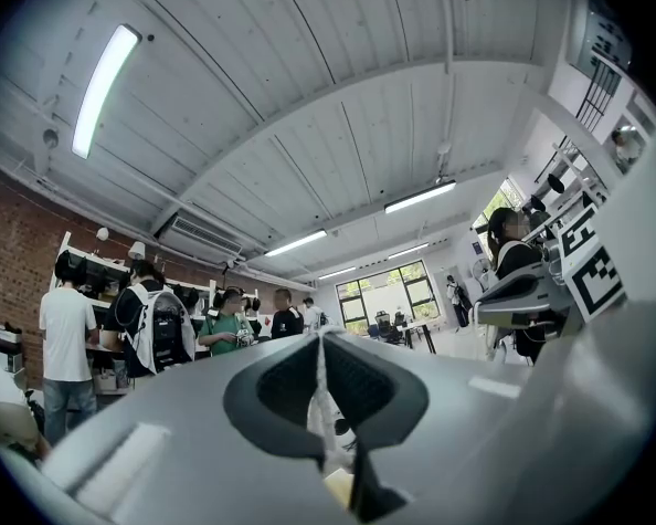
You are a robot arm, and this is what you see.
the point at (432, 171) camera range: 2.23 meters
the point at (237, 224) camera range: 2.57 meters
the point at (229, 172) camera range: 1.62 meters
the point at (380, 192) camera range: 2.55 meters
